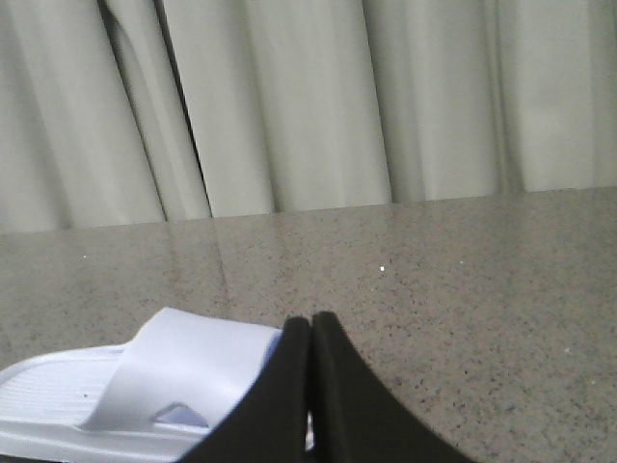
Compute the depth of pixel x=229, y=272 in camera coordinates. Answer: 50.4 cm.
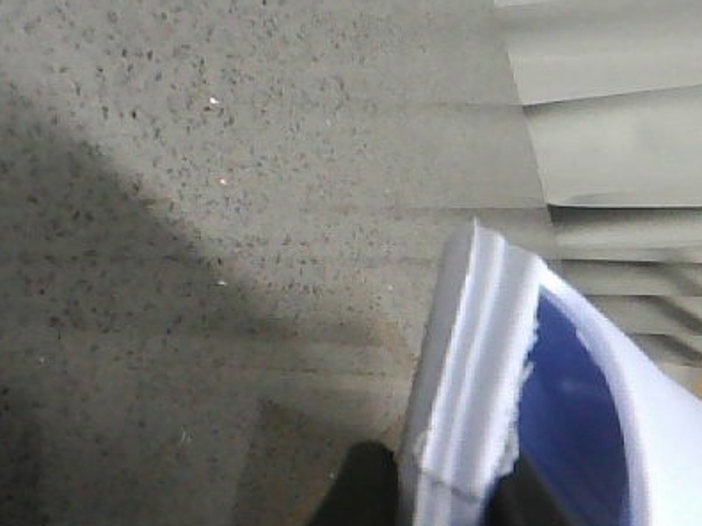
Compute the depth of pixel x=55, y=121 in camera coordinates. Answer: 23.1 cm.
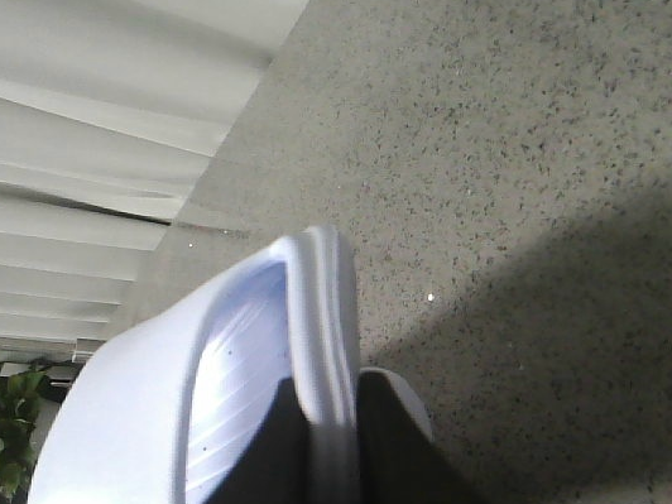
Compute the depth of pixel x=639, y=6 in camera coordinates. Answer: 25.7 cm.
